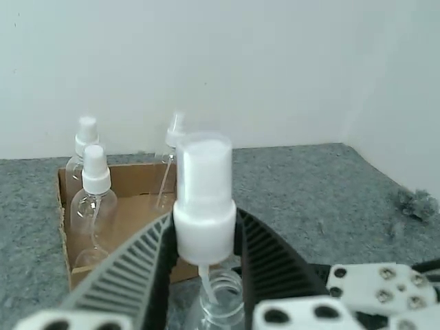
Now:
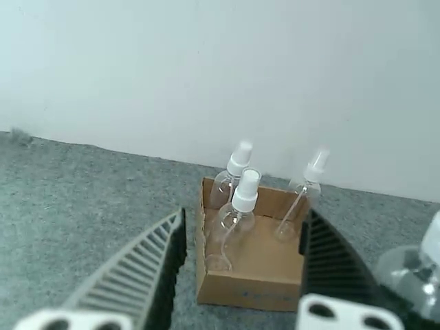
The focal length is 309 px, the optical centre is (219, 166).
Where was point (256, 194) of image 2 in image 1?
[107, 171]
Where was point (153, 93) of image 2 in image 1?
out of view
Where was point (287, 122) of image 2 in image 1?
[147, 93]
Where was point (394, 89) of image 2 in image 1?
[240, 45]
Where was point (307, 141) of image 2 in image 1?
[173, 110]
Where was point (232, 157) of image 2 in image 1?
[77, 136]
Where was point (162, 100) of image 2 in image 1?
out of view
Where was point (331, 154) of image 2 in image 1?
[200, 119]
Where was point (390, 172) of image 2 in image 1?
[256, 126]
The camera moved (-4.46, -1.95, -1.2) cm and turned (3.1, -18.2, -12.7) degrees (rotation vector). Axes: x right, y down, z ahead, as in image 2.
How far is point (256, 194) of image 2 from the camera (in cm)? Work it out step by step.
Same point in image 1: (107, 171)
Lens distortion: small
Corrected for the turn = (107, 171) rotated by (-3.1, 18.2, 12.7) degrees = (209, 174)
Shift in x = 209 - 256 = -47 px
Pixels from centre = 209 - 219 = -10 px
Depth = (focal length * move right - pixels from centre * move ahead) / shift = (309 * (-4.46) - (-10) * (-1.2)) / (-47) = (-1378.14 - 12) / (-47) = -1390.14 / (-47) = 29.6 cm
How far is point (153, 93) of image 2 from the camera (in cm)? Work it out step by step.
Same point in image 1: out of view, so can't triangulate
Depth by eye ≈ 47.1 cm
